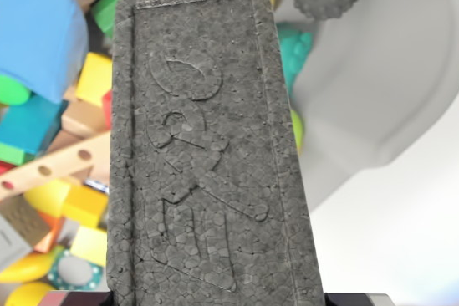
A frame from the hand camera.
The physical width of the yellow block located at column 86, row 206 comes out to 0.041m.
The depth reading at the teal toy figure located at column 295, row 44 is 0.400m.
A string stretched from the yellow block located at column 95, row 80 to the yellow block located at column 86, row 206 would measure 0.134m.
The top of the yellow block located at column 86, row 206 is 0.029m above the table.
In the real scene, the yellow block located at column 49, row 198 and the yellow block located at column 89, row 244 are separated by 0.067m, point to point.
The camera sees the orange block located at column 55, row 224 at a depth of 0.480m.
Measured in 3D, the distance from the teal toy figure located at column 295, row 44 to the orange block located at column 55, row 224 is 0.323m.
